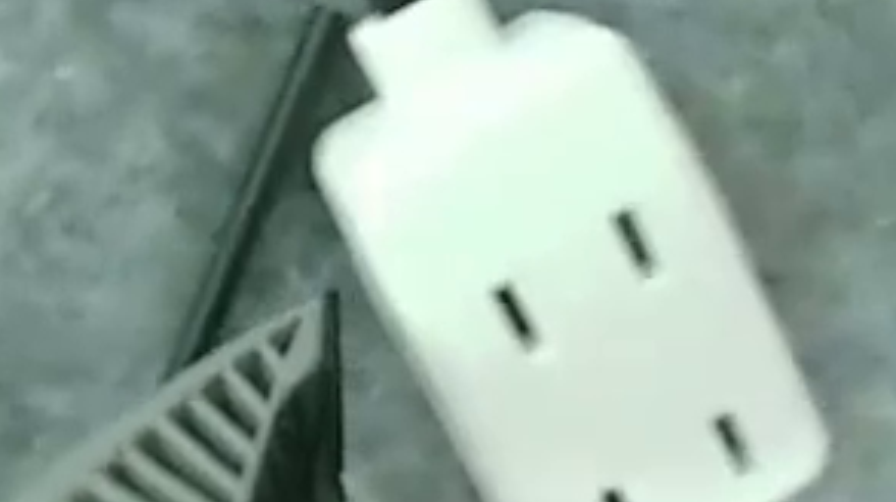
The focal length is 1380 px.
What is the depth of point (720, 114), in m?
0.139
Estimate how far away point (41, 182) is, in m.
0.121
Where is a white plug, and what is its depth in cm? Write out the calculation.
Position in the image: (521, 197)
Edges: (413, 361), (716, 193)
Size in pixels = sqrt((716 - 413)**2 + (361 - 193)**2) = 346 px
Physical size ~ 2.9 cm
Distance = focal length * physical size / size in pixels = 1380 * 2.9 / 346 = 11.6 cm
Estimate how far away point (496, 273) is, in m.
0.113
